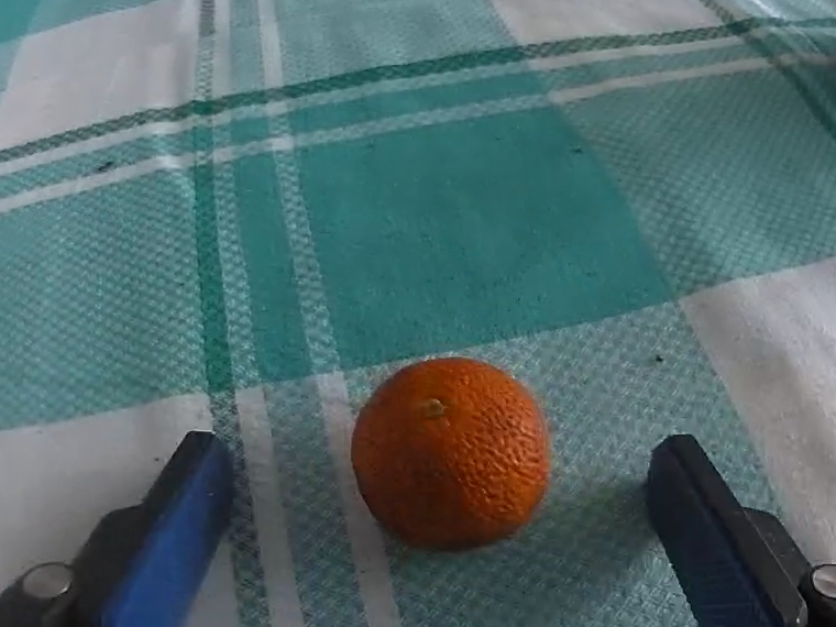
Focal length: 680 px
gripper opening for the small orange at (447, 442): 31 mm
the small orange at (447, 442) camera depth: 98 mm
